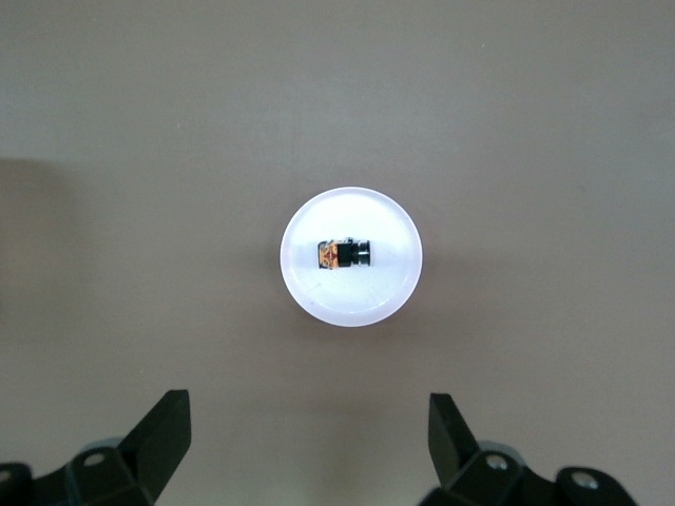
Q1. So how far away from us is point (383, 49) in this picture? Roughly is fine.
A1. About 50cm

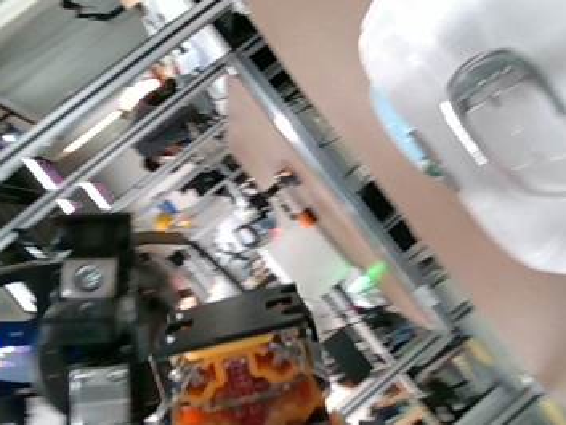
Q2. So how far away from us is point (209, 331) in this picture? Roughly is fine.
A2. About 14cm

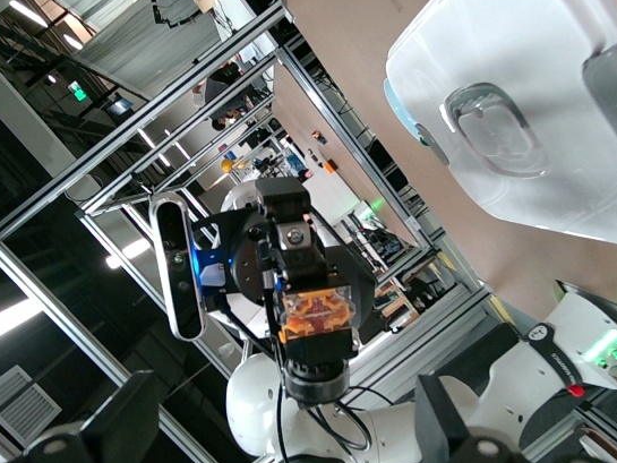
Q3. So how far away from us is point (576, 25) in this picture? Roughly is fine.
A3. About 23cm

